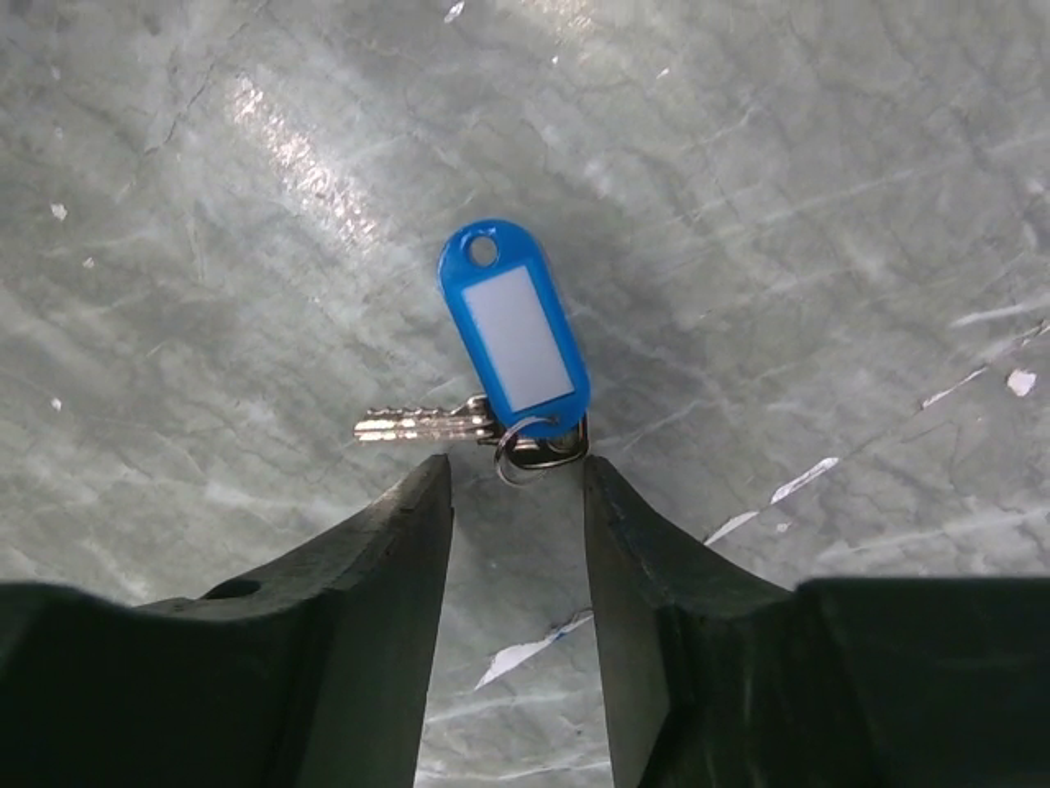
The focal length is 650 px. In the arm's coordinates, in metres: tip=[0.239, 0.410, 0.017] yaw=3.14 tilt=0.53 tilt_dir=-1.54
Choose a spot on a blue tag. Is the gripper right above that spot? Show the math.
Blue tag: pixel (497, 286)
Spot straight below the gripper: (514, 470)
Error right in the picture ≈ -0.002 m
Error up in the picture ≈ 0.043 m
Picture right, in the arm's axes = (cos(yaw), sin(yaw)) = (cos(3.14), sin(3.14)) = (-1.000, 0.002)
Picture up, in the arm's axes = (-sin(yaw), cos(yaw)) = (-0.002, -1.000)
Move = error right × picture right + error up × picture up = -0.002 × (-1.000, 0.002) + 0.043 × (-0.002, -1.000) = (0.002, -0.043) m
Target = tip + move = (0.239, 0.410) + (0.002, -0.043) = (0.241, 0.367) m
Length of the move = √(0.002² + (-0.043)²) = 0.043 m
Lined up (within 0.02 m)? 0.043 ≥ 0.02, so no
